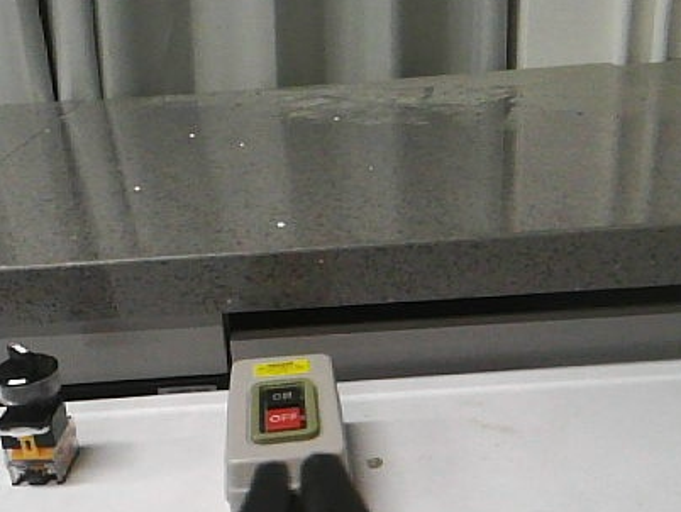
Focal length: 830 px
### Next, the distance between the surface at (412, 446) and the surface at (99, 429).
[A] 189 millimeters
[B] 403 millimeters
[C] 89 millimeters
A

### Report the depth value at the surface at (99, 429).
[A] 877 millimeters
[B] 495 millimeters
B

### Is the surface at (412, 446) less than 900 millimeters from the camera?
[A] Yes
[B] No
A

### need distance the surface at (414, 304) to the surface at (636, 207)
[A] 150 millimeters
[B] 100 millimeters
A

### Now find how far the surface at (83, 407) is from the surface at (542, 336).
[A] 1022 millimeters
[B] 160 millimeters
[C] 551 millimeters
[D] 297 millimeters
D

